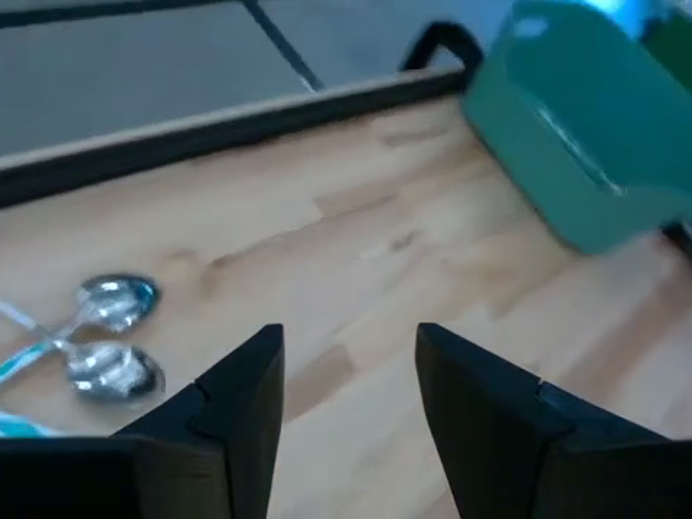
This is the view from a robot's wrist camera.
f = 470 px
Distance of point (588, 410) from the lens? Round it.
~0.07 m
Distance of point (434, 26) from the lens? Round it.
~0.60 m
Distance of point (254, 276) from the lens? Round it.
~0.36 m
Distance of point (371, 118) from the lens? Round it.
~0.51 m
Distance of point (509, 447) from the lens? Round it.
~0.07 m
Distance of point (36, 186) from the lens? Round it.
~0.32 m
